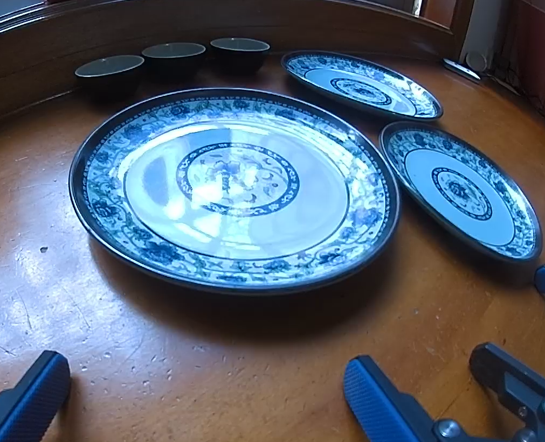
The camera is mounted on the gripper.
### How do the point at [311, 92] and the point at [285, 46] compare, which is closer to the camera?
The point at [311, 92].

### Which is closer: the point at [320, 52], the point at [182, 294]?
The point at [182, 294].

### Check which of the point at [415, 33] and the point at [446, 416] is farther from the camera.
The point at [415, 33].

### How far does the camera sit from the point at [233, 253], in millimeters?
141 mm.

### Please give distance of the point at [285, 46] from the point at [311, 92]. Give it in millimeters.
141 mm.

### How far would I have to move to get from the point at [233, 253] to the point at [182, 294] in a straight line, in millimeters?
28 mm.

